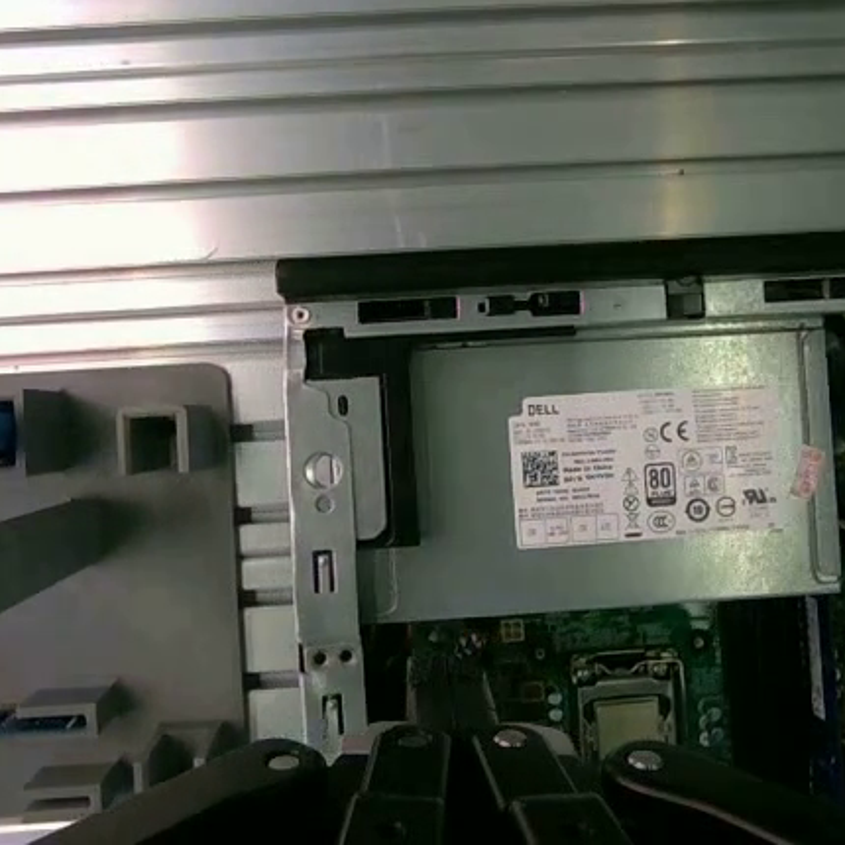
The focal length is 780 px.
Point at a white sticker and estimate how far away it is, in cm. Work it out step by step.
Location: (633, 462)
Edges: (513, 474), (784, 456)
Apparent size = sqrt((784 - 513)^2 + (474 - 456)^2) = 272 px
Actual size ≈ 7.8 cm
Distance from the camera = focal length * actual size / apparent size = 780 * 7.8 / 272 = 22.4 cm
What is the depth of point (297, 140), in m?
0.380
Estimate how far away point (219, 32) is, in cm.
38.0
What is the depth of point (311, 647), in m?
0.204
